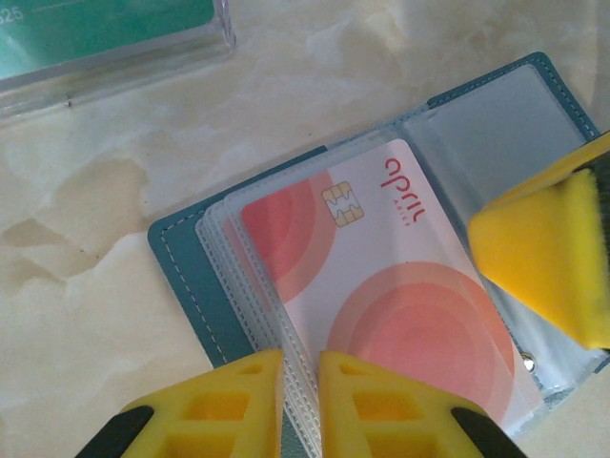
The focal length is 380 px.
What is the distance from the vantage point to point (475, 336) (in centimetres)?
10.1

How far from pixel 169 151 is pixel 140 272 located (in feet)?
0.121

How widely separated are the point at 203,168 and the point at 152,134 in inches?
0.73

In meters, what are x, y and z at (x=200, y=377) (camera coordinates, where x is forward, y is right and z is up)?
(0.075, -0.020, -0.029)

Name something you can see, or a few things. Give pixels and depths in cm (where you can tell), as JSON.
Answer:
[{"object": "card holder", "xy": [185, 277], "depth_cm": 10.2}, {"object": "teal card", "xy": [95, 25], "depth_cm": 10.0}, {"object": "clear case", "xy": [144, 59]}, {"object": "clear sleeves", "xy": [221, 250]}]

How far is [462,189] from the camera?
120 mm

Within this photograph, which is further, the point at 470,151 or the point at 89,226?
the point at 470,151

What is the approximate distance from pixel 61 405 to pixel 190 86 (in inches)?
3.79

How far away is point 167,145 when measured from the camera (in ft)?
0.370

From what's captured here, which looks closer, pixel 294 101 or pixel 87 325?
pixel 87 325

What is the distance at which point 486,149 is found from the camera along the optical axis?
125 millimetres

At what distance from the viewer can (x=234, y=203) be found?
0.328ft

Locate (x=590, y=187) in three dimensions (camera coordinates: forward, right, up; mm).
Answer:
(64, 50, 8)

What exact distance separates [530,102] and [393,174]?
0.069m

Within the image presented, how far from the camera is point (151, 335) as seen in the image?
0.329 ft

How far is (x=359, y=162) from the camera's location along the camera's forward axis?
0.106 m

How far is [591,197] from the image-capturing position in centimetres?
6.4
